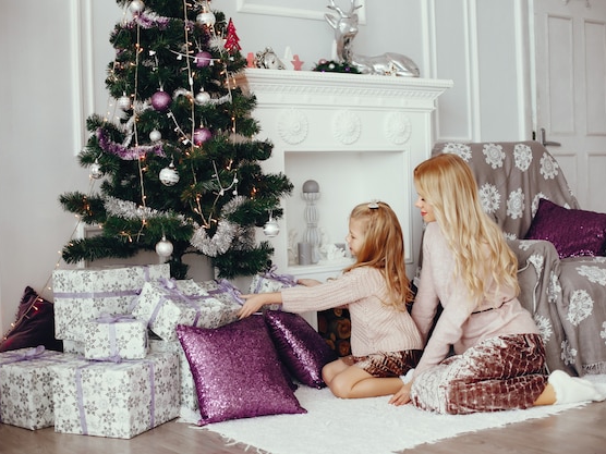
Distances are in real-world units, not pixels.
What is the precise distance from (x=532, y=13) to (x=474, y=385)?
10.1 feet

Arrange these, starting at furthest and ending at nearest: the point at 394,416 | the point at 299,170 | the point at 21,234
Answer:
the point at 299,170 → the point at 21,234 → the point at 394,416

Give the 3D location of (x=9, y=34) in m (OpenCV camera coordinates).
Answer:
(-1.14, -0.75, 3.24)

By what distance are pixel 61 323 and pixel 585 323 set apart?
1949 millimetres

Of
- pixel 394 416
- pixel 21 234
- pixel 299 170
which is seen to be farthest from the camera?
pixel 299 170

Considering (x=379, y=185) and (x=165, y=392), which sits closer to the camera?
(x=165, y=392)

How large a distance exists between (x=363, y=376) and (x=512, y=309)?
579 millimetres

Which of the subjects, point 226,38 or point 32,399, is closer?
point 32,399

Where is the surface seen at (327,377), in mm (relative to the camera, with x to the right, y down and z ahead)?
(91, 560, 3099)

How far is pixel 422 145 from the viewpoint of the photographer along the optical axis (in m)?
4.09

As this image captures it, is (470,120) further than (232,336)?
Yes

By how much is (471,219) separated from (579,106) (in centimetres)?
274

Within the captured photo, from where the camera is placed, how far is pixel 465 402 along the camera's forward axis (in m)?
2.69

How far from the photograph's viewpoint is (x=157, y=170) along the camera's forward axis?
303cm

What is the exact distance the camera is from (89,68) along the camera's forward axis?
342 centimetres

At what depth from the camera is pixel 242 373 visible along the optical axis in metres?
2.71

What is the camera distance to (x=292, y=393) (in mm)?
2807

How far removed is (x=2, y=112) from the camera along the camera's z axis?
3219mm

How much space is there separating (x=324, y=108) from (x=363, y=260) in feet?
3.12

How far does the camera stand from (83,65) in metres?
3.42

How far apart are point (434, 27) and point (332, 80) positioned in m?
1.17

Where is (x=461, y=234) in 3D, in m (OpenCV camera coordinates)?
(0.56, 0.03, 2.93)

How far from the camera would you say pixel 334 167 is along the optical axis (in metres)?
4.27
